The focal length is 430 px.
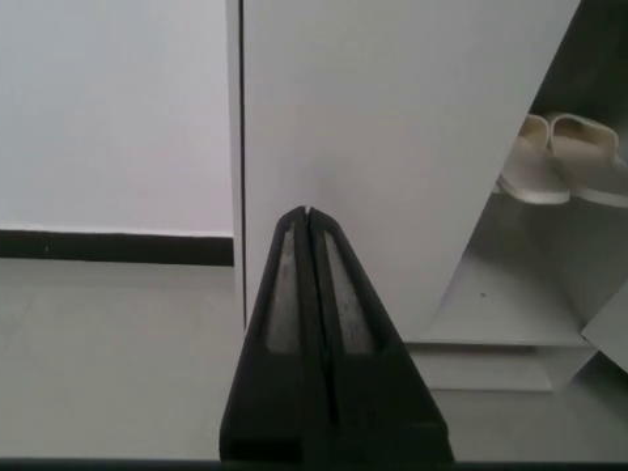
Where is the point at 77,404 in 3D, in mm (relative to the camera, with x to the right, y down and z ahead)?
(-327, 235, 558)

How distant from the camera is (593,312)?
22.60 inches

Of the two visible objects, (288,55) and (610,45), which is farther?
(610,45)

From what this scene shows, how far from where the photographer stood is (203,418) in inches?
22.38

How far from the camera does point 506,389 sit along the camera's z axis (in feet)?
2.15

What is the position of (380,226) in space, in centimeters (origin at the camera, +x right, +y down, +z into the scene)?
(6.1, -0.8, 41.4)

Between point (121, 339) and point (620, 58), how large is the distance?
76.4 cm

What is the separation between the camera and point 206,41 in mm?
518

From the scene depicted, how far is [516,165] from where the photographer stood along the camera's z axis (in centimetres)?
48.5

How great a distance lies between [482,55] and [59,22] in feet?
1.57

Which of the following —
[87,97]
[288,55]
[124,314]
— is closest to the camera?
[288,55]

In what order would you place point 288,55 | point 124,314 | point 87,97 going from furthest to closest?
point 124,314 > point 87,97 > point 288,55

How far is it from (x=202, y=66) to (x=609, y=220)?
54.0 cm

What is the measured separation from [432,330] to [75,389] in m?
0.50

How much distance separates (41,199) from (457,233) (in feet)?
2.02

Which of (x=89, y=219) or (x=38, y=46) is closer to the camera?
(x=38, y=46)

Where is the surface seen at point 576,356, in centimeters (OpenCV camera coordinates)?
(34.9, 16.3, 60.6)

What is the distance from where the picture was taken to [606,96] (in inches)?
22.45

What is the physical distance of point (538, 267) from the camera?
66.2cm

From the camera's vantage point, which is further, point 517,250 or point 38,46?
point 517,250

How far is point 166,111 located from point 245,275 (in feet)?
0.92

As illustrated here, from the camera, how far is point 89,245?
69.7cm

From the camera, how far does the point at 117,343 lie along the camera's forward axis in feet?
2.06
